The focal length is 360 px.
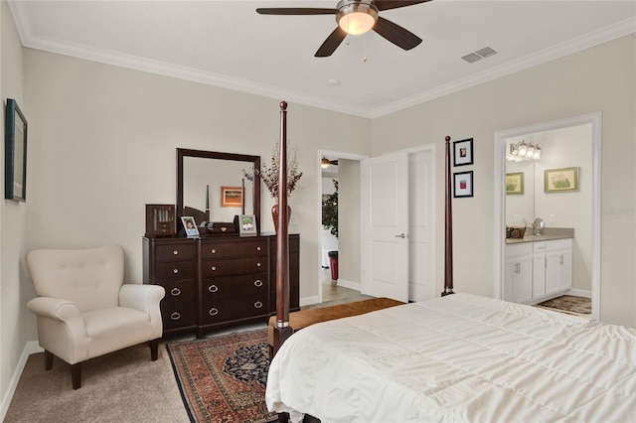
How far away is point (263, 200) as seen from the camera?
445 centimetres

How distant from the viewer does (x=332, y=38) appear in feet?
8.41

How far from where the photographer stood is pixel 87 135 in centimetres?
344

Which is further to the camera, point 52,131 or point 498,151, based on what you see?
point 498,151

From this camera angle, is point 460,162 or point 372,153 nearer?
point 460,162

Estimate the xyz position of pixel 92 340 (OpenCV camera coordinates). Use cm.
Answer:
(-159, 91, 256)

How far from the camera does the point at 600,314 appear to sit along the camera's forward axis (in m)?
3.14

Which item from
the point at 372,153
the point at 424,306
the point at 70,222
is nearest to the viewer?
the point at 424,306

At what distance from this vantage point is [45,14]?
9.30 ft

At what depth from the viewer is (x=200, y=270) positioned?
11.6 ft

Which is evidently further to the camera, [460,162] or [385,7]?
[460,162]

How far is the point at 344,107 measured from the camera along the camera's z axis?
5.14 metres

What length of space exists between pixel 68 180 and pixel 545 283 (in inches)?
226

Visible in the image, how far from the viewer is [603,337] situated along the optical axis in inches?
65.6

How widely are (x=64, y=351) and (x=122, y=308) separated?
589mm

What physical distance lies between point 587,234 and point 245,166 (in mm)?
4953

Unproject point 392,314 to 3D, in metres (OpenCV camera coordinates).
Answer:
(0.42, 0.59, 2.07)

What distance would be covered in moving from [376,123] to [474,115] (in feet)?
5.23

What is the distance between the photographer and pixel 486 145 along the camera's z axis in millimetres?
4062

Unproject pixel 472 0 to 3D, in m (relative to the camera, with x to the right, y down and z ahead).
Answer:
(1.13, -1.55, 2.65)

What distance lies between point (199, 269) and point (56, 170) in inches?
61.5

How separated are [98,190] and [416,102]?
3875mm

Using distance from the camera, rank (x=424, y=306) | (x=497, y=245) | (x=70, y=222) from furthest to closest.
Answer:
(x=497, y=245), (x=70, y=222), (x=424, y=306)
